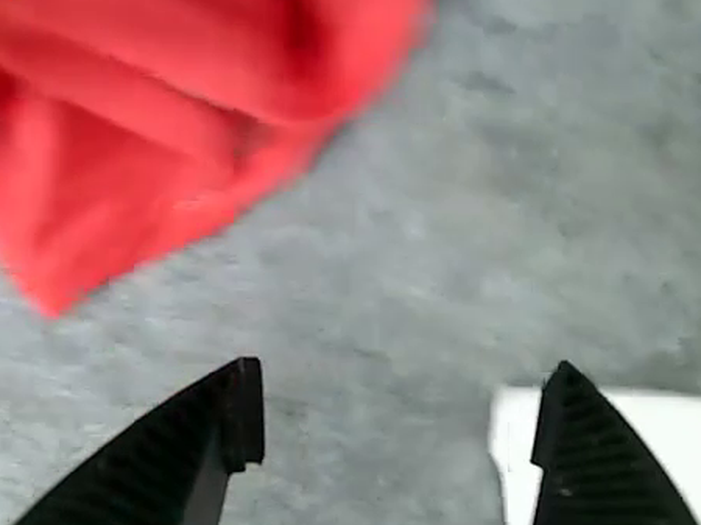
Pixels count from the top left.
Which is farther away in this picture, the red shirt at <169, 72> or the surface at <493, 318>?
the surface at <493, 318>
Estimate the camera's range to the surface at <326, 256>.
7.8 inches
Distance from camera: which is greater, the surface at <228, 220> or the surface at <371, 488>?
the surface at <371, 488>
